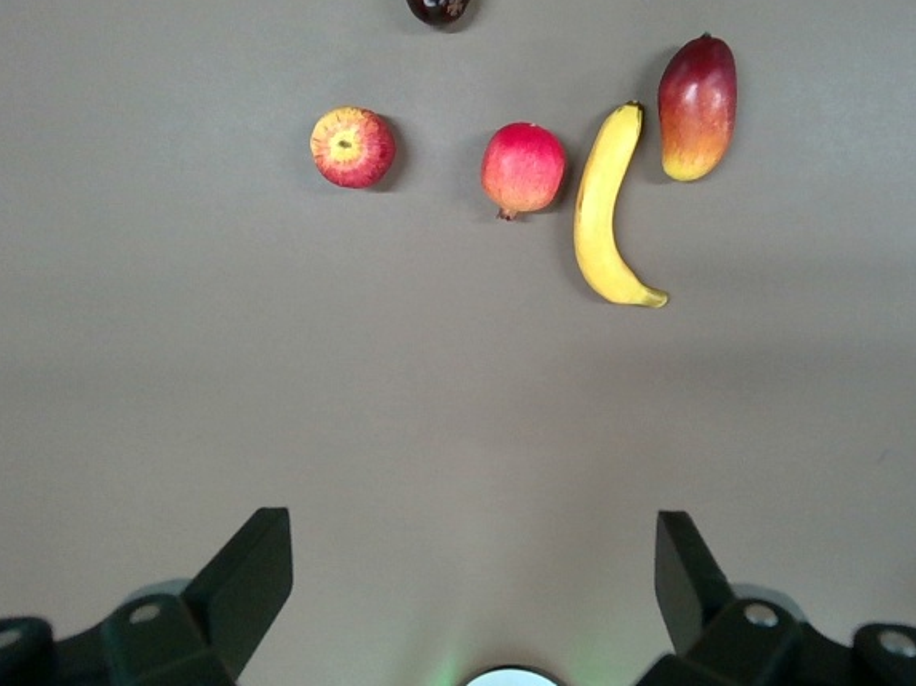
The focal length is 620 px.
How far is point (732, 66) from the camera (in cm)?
53.2
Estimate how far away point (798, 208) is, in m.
0.592
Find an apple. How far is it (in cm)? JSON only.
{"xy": [350, 147], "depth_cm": 54.2}
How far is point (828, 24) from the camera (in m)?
0.559
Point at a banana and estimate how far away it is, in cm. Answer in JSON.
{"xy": [606, 207], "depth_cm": 56.8}
